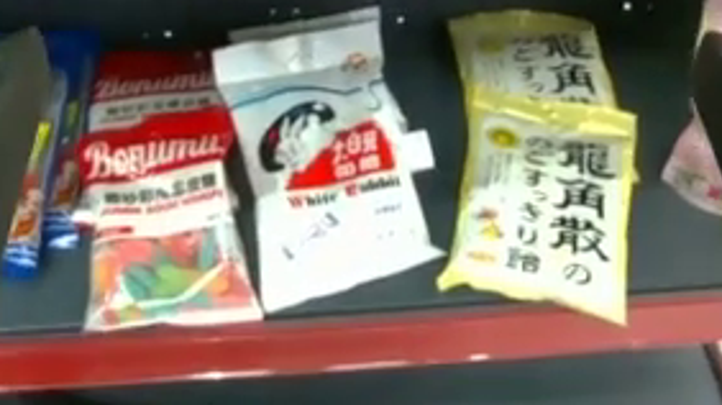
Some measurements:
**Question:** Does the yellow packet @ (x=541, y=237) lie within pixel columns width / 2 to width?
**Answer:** yes

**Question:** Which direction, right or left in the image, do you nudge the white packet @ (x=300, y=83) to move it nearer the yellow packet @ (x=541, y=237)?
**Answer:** right

